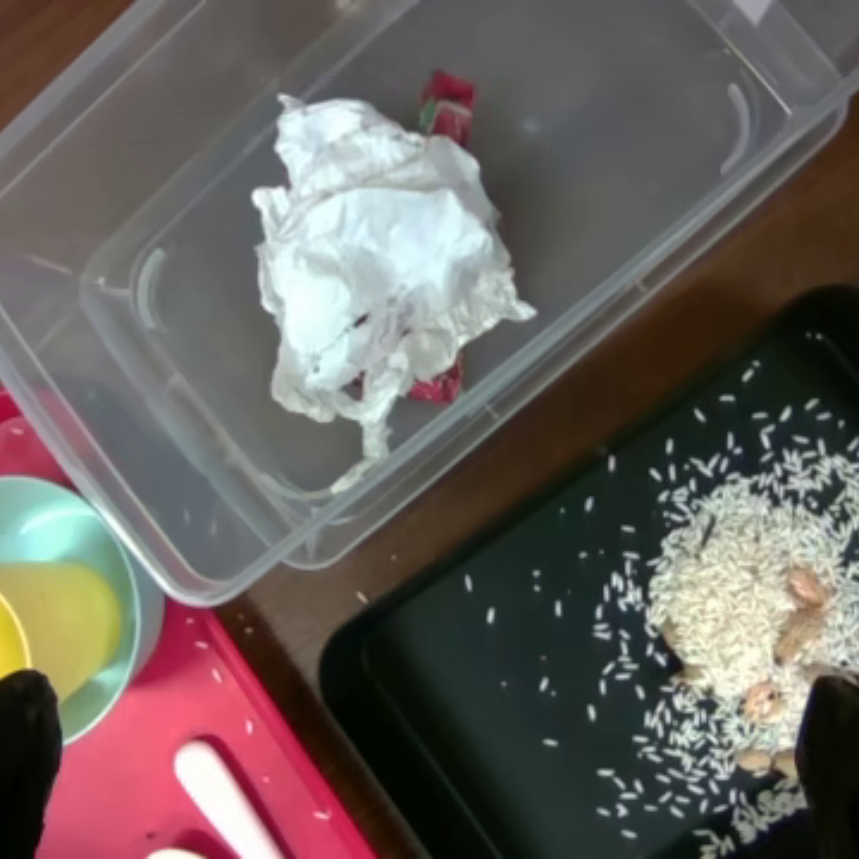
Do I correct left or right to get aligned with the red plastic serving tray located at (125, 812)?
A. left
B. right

A.

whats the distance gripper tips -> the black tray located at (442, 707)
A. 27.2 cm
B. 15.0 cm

A.

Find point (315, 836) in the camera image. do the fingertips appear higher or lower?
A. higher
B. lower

A.

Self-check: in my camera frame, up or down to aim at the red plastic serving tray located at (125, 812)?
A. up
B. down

B.

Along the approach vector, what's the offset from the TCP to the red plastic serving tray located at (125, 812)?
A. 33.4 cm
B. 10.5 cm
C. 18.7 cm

C.

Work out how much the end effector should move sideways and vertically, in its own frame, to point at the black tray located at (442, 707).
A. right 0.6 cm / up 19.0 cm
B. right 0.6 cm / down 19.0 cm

B.

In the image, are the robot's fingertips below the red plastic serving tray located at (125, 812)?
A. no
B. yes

A.

